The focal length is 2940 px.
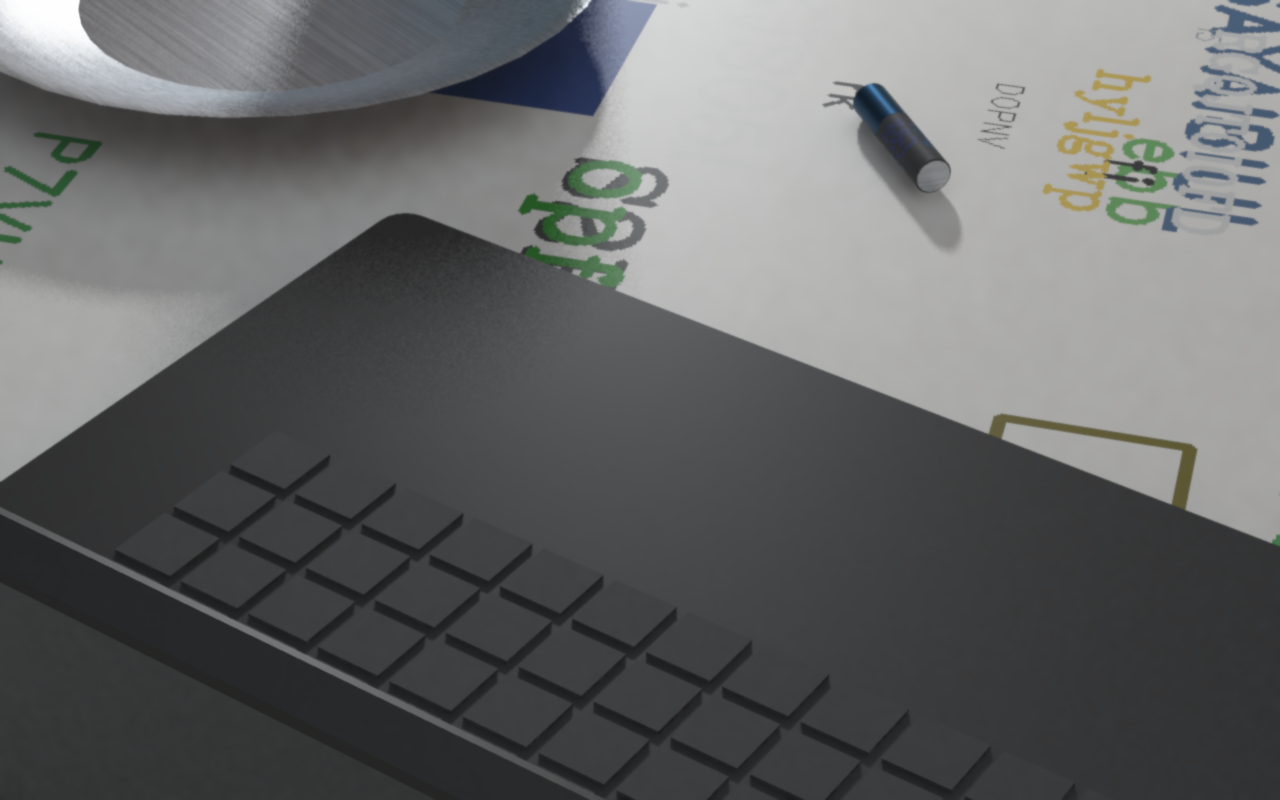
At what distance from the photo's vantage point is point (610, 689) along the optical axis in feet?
1.981

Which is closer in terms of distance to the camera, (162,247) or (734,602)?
(734,602)

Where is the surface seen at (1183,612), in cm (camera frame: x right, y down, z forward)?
(11.6, 4.5, 62.7)

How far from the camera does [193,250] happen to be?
2.504ft

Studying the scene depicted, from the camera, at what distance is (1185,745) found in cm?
59.3

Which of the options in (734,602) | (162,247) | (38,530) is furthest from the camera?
(162,247)

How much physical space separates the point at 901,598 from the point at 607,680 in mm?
68

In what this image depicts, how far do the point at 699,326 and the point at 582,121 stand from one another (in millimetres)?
124

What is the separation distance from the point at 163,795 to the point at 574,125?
1.466 feet

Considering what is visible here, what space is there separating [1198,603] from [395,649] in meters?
0.171

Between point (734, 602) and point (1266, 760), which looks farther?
point (734, 602)

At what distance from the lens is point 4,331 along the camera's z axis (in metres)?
0.732

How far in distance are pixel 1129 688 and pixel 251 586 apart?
187 mm

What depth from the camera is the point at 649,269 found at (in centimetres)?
75.8

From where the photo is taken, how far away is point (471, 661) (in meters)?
0.611

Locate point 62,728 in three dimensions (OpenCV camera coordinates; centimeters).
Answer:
(-7.7, 4.4, 39.2)

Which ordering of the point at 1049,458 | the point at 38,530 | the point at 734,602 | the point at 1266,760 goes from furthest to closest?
1. the point at 1049,458
2. the point at 734,602
3. the point at 1266,760
4. the point at 38,530

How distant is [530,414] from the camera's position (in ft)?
2.245

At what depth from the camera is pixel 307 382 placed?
69.4 centimetres

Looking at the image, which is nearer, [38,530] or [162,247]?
[38,530]

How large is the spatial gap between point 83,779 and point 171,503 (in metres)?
0.242

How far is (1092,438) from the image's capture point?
0.699 metres

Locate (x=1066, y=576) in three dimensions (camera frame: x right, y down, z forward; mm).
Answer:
(92, 38, 637)
